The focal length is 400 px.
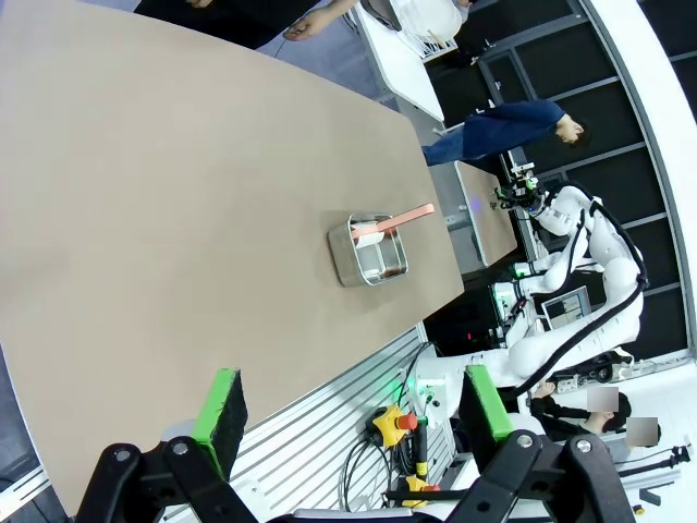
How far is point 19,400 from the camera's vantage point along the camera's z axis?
247mm

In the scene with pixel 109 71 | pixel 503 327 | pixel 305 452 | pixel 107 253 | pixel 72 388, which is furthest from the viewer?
pixel 503 327

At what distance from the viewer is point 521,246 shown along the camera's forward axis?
13.322 ft

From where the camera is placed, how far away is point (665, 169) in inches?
124.95

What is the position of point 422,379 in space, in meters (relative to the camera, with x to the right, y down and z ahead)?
(0.216, 0.322, 1.097)

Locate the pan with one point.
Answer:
(369, 247)

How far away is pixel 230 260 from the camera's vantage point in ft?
1.639

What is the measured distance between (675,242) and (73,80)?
16.207ft

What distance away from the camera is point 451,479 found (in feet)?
3.695

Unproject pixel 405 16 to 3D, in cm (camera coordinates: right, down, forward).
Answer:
(28.0, -120.1, 162.1)

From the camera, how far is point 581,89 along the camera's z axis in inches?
145.51

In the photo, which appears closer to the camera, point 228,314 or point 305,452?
point 228,314

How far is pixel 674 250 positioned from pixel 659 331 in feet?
3.307

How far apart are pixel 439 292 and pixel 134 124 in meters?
0.839

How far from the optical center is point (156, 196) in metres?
0.426

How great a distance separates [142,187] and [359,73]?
3.122 m

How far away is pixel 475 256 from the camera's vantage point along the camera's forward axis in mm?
2082

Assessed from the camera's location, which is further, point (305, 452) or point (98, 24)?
point (305, 452)
